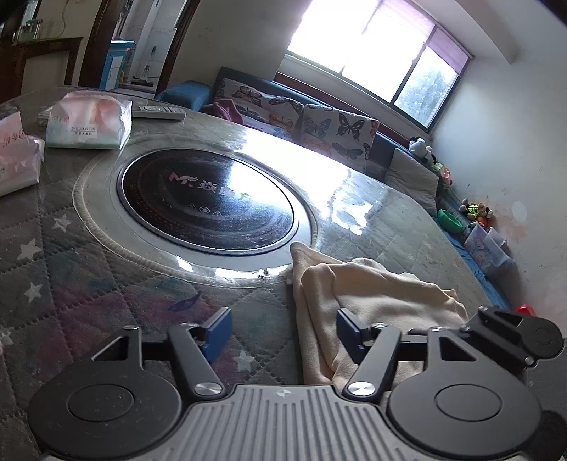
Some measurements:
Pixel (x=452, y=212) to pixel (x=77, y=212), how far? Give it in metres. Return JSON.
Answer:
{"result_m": 2.63}
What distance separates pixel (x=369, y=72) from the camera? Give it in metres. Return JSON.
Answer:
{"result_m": 2.29}
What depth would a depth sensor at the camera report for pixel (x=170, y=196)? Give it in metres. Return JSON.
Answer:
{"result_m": 0.27}
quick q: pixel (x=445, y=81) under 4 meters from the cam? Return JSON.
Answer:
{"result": true}
